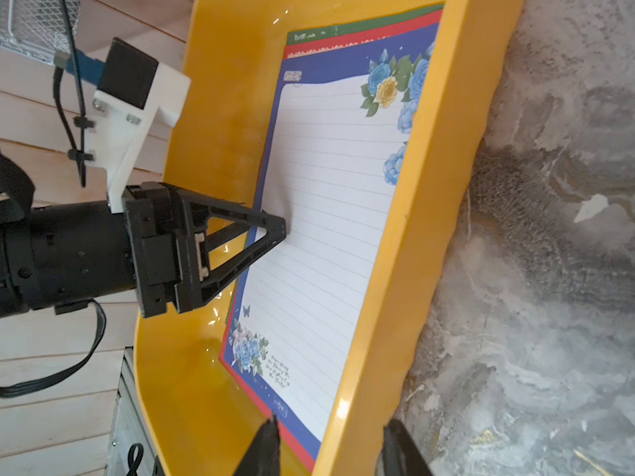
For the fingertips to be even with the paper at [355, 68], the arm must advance 19.4 cm.
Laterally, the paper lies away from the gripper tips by 1.2 cm to the right.
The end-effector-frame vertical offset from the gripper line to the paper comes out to 7.7 cm up.
